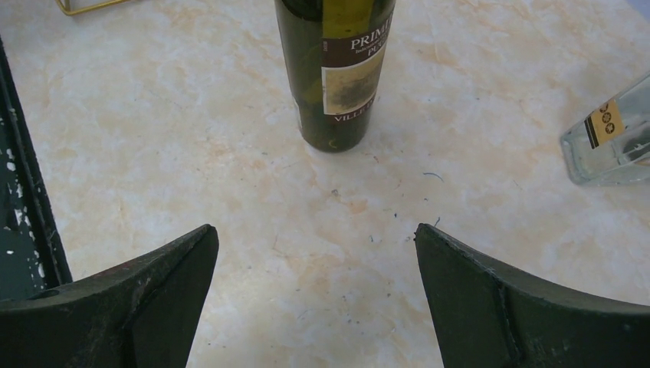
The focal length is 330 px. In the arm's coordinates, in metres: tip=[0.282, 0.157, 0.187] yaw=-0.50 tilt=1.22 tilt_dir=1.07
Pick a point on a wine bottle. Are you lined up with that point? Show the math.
Wine bottle: pixel (333, 30)
Where the gripper would land if lowered vertically: (319, 272)
Error right in the picture: about 0.008 m
Error up in the picture: about 0.115 m
Picture right, in the arm's axes = (cos(yaw), sin(yaw)) = (cos(-0.50), sin(-0.50)) = (0.878, -0.479)
Picture up, in the arm's axes = (-sin(yaw), cos(yaw)) = (0.479, 0.878)
Move = error right * picture right + error up * picture up = 0.008 * (0.878, -0.479) + 0.115 * (0.479, 0.878) = (0.062, 0.097) m
Goal = tip + move = (0.282, 0.157) + (0.062, 0.097) = (0.344, 0.254) m
Length of the move = sqrt(0.062^2 + 0.097^2) = 0.115 m
Lined up (within 0.02 m)? 0.115 >= 0.02, so no
